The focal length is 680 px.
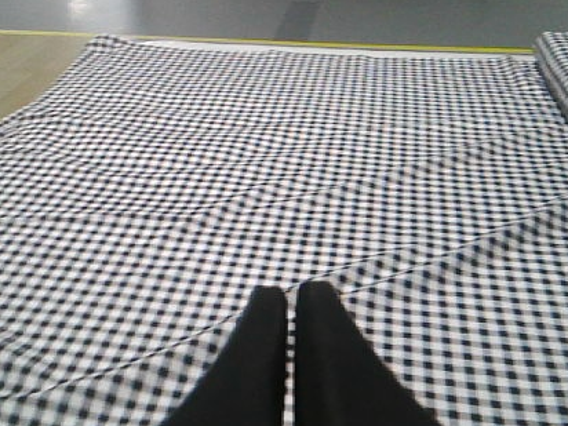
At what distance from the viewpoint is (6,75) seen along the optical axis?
9.515 feet

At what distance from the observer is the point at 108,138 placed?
1185 millimetres

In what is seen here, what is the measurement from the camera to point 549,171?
3.431 feet

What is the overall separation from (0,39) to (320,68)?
243.9 centimetres

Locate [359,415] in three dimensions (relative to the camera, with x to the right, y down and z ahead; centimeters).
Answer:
(0.8, 2.3, 7.8)

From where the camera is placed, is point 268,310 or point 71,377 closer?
point 268,310

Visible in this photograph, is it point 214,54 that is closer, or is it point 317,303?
point 317,303

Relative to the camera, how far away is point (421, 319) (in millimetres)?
776

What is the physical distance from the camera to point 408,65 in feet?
4.818

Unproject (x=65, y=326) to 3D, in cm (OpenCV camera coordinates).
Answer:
(-24.3, 12.5, 77.9)

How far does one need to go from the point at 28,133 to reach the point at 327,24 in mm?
2459

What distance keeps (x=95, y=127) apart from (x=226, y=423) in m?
1.208

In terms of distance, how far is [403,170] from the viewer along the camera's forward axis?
1063 millimetres

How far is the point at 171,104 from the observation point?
4.299 ft

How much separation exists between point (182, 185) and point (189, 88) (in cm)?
39.5

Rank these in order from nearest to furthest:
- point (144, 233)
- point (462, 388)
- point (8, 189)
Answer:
point (462, 388)
point (144, 233)
point (8, 189)

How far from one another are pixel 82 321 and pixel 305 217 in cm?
33.1

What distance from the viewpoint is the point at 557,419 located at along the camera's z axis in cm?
65.3

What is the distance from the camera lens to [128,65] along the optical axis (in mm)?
1494

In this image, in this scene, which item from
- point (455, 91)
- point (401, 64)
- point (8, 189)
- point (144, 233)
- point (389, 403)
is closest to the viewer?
point (389, 403)

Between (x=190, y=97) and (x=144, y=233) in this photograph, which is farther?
(x=190, y=97)

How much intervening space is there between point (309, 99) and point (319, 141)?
0.181 m

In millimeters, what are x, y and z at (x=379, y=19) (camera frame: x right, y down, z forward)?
(500, -1005, 3488)
